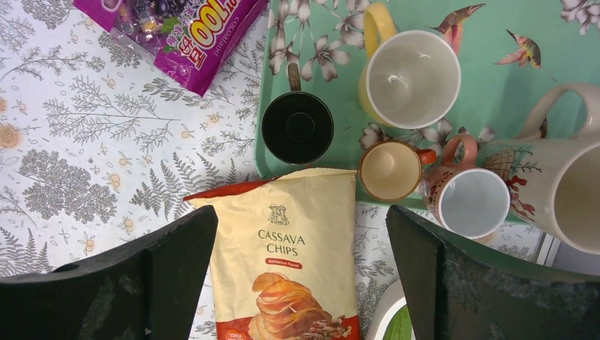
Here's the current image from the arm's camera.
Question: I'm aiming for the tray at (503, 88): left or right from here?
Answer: right

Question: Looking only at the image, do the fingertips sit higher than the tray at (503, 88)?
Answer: no

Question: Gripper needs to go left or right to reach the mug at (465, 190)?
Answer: right

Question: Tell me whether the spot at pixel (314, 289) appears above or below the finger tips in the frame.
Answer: below

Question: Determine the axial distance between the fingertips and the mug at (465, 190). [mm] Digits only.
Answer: 111

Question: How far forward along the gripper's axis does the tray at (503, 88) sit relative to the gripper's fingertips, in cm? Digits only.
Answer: 22.2

